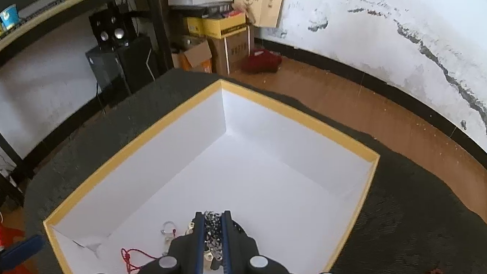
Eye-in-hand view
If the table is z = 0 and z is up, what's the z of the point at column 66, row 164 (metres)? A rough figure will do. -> 0.00
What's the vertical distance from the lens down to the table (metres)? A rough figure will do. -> 0.28
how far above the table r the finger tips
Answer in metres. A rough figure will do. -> 0.15
